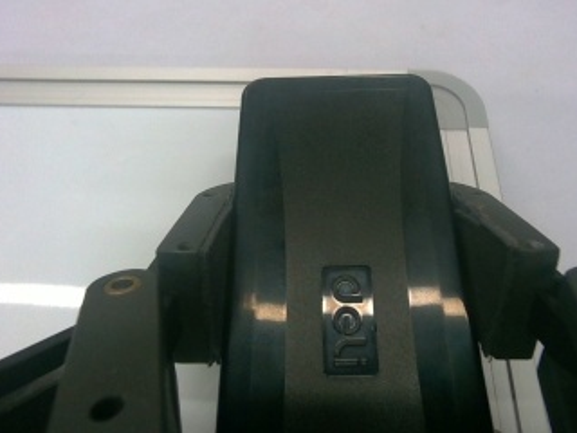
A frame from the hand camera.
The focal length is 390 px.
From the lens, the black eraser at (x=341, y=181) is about 0.08 meters away.
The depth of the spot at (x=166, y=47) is 0.17 meters.
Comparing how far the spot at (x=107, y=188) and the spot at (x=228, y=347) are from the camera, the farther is the spot at (x=107, y=188).
